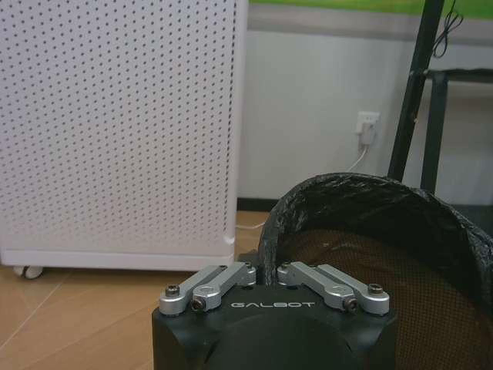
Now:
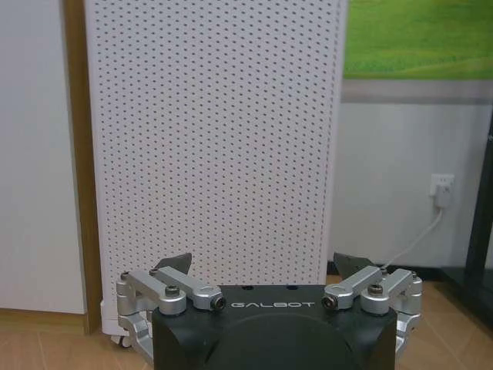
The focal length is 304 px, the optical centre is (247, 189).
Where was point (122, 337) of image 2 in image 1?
[26, 267]
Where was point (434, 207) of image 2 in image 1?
[360, 145]
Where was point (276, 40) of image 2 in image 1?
out of view
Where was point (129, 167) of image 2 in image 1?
[8, 77]
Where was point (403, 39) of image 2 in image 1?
out of view
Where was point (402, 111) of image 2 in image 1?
[333, 44]
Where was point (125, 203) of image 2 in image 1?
[8, 120]
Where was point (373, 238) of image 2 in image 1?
[301, 175]
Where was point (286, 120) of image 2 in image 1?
[185, 27]
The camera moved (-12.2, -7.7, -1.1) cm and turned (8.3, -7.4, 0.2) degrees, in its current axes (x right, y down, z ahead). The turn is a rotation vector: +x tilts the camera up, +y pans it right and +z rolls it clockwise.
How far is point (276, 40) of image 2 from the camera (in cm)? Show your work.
In image 1: out of view, so can't triangulate
Depth by eye ≈ 60.6 cm
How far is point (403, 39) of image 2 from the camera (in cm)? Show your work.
In image 1: out of view, so can't triangulate
Depth by eye ≈ 105.3 cm
